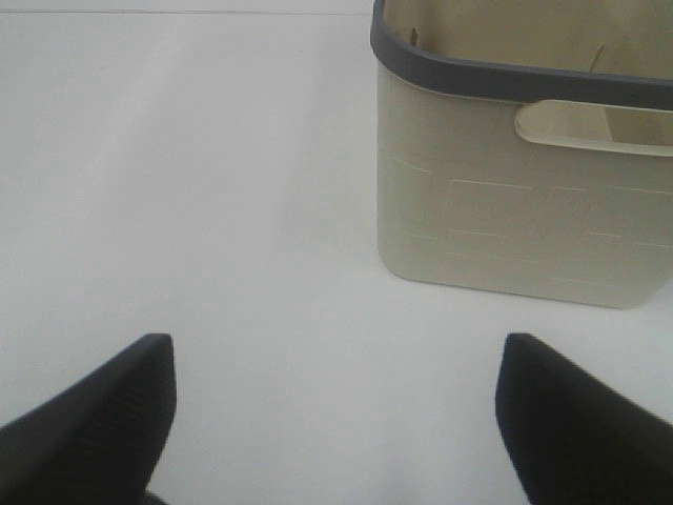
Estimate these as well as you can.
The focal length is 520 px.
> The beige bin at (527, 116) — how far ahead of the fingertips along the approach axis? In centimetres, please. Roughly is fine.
18 centimetres
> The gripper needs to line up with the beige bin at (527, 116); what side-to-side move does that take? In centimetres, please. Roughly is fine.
10 centimetres to the right
